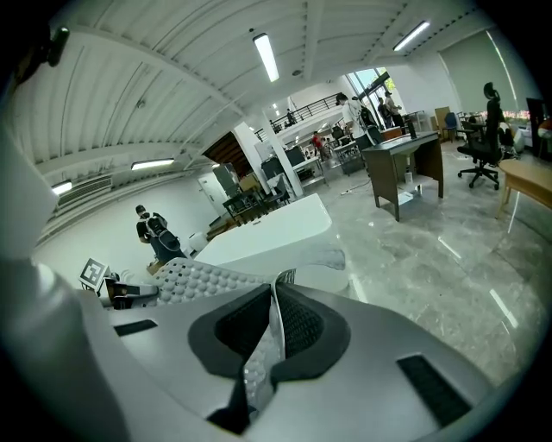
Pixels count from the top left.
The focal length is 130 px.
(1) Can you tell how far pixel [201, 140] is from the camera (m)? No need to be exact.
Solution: 3.27 metres
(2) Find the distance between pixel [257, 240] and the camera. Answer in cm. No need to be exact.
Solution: 100 centimetres
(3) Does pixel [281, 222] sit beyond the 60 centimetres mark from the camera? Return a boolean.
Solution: true
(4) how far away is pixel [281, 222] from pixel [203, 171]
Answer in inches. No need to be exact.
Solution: 215 inches
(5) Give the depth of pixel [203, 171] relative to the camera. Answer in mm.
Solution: 5104 millimetres
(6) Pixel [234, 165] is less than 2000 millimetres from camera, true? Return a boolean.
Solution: false
